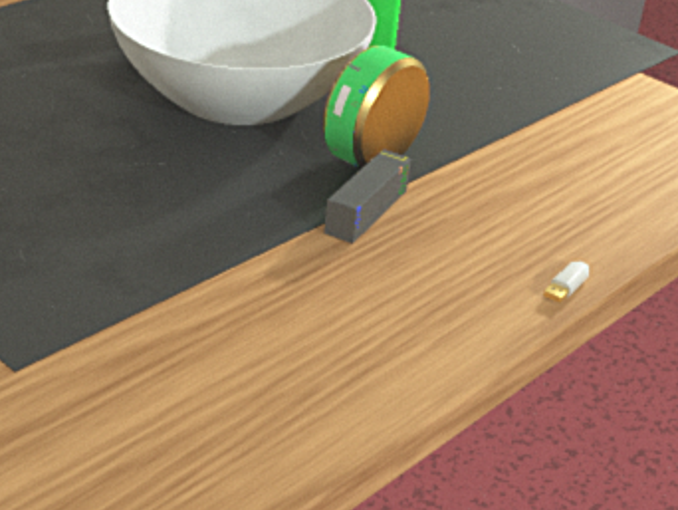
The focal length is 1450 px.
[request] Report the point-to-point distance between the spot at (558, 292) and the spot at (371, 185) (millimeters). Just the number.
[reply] 145
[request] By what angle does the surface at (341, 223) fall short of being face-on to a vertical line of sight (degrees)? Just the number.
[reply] 90
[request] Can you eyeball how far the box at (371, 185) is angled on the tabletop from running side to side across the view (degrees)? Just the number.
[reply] 62
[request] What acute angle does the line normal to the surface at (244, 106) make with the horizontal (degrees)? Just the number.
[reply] 39
